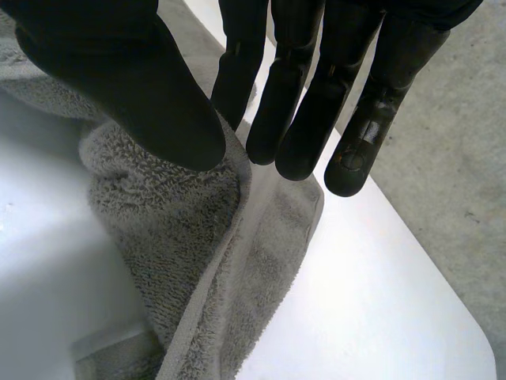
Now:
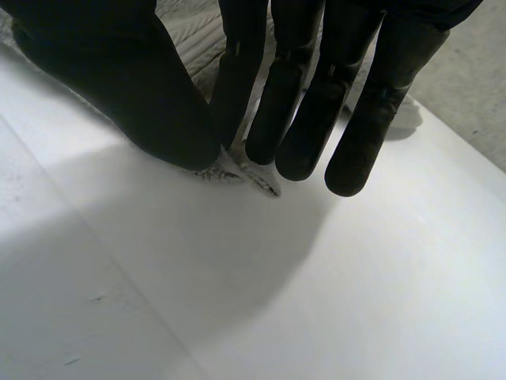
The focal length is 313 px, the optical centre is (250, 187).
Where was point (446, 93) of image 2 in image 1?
[406, 195]
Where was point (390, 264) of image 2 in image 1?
[328, 353]
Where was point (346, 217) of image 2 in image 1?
[310, 322]
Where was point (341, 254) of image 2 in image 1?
[303, 348]
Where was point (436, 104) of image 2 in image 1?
[397, 201]
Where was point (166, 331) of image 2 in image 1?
out of view
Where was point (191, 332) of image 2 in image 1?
out of view
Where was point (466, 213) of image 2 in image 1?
[388, 310]
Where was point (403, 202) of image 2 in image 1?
[346, 306]
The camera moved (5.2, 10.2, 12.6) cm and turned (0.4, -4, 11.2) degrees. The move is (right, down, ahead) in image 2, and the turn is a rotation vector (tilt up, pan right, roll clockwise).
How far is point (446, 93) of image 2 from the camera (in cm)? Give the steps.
Match in image 1: (406, 195)
Lens distortion: small
Corrected for the turn = (406, 195) rotated by (-0.4, 4, -11.2) degrees = (433, 164)
Disparity in y = 164 − 93 = 71 px
Pixels from centre = 164 − 187 = -23 px
Depth = (focal length × move down − pixels from centre × move ahead) / disparity = (313 × 10.2 − (-23) × 12.6) / 71 = (3192.6 − (-289.8)) / 71 = 3482.4 / 71 = 49.0 cm
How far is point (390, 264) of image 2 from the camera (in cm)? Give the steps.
Match in image 1: (328, 353)
Lens distortion: small
Corrected for the turn = (328, 353) rotated by (-0.4, 4, -11.2) degrees = (384, 339)
Disparity in y = 339 − 264 = 75 px
Pixels from centre = 339 − 187 = 152 px
Depth = (focal length × move down − pixels from centre × move ahead) / disparity = (313 × 10.2 − 152 × 12.6) / 75 = (3192.6 − 1915.2) / 75 = 1277.4 / 75 = 17.0 cm
